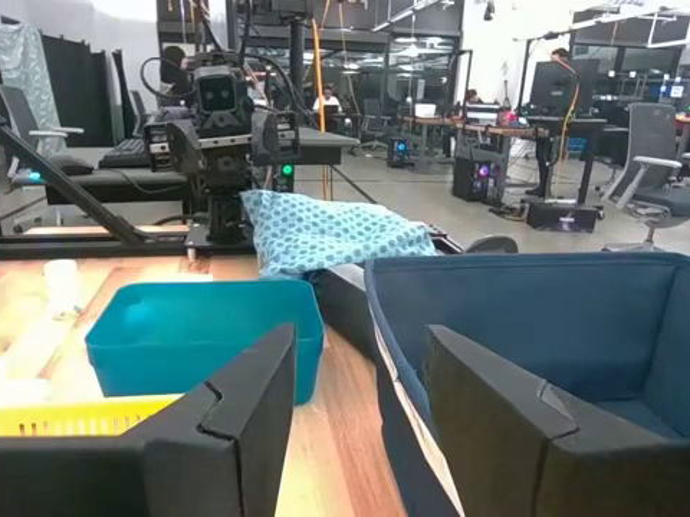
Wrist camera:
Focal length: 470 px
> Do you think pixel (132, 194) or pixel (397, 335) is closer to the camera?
pixel (397, 335)
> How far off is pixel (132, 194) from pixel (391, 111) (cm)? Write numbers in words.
four hundred forty-nine centimetres
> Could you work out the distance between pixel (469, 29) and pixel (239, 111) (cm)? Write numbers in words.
five hundred eighteen centimetres
